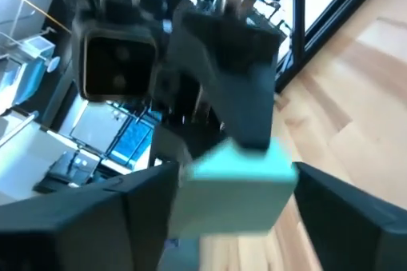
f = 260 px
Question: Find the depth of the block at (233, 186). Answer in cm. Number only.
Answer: 8.9

